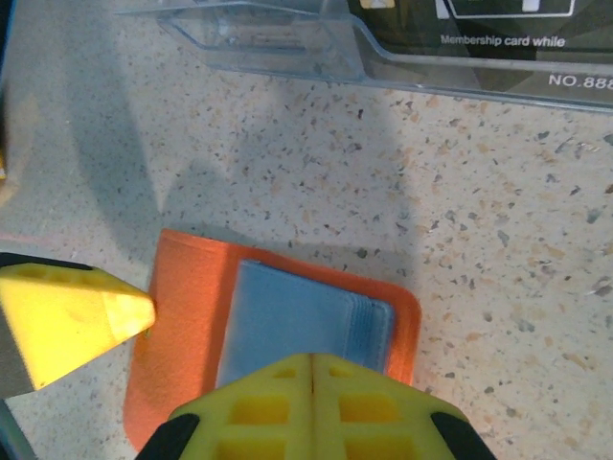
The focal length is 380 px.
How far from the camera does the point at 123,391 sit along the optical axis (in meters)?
0.20

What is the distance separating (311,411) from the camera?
0.06 metres

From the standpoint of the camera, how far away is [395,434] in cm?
5.8

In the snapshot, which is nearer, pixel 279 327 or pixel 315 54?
pixel 279 327

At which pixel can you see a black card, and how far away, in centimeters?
(479, 29), 9.0 centimeters

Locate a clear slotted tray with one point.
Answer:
(268, 43)

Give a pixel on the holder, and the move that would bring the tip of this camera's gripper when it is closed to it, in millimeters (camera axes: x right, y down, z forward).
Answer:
[182, 317], offset (-58, 3, 75)

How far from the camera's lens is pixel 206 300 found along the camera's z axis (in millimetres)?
159

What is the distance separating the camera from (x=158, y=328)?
178 millimetres

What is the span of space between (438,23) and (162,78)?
0.569ft

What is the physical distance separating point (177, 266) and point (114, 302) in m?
0.03

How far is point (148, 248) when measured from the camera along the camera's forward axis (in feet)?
0.66

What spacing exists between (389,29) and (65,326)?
0.562 feet

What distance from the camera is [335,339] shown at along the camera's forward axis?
102 millimetres

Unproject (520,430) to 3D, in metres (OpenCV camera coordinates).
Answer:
(0.052, 0.048, 0.090)

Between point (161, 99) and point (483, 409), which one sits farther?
point (161, 99)

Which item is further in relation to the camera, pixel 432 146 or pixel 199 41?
pixel 199 41

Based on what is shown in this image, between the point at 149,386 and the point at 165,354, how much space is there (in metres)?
0.02

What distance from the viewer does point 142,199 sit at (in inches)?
8.40

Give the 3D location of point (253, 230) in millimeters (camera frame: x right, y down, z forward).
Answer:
(-22, -1, 155)
